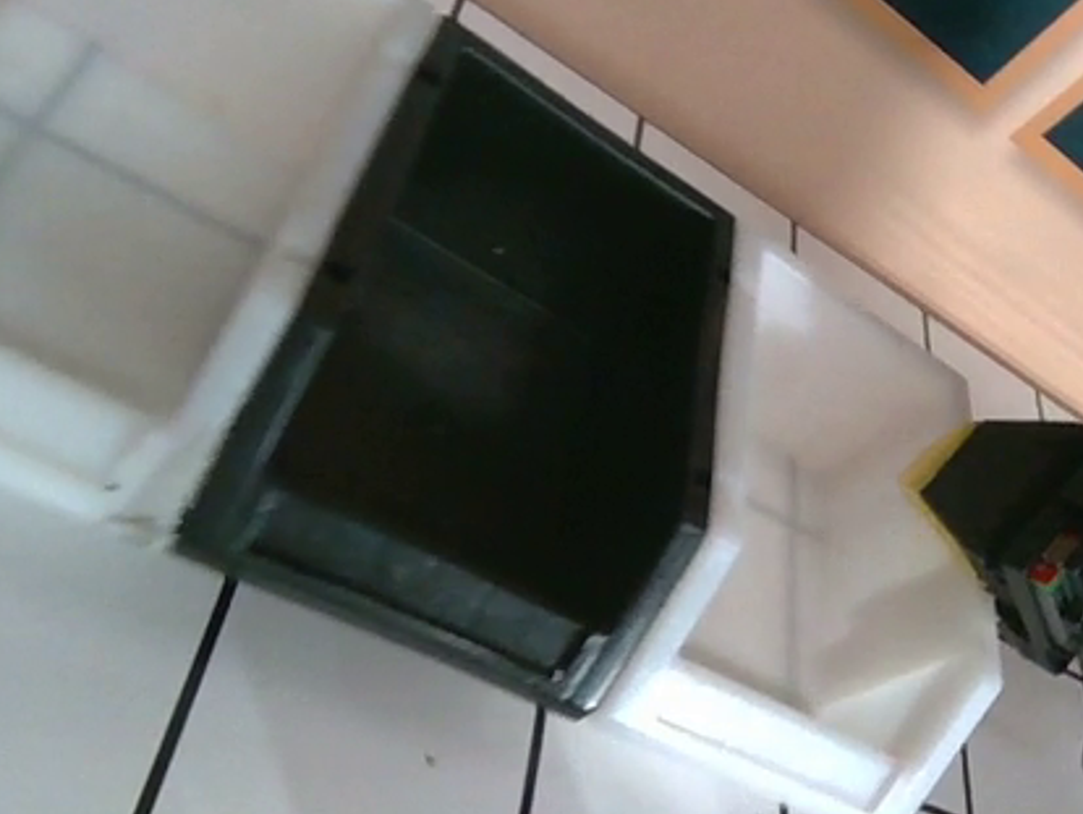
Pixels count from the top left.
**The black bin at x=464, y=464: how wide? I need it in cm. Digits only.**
11.5

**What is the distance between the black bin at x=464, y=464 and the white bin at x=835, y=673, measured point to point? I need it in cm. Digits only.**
15.4

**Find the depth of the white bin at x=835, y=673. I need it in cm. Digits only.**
37.8

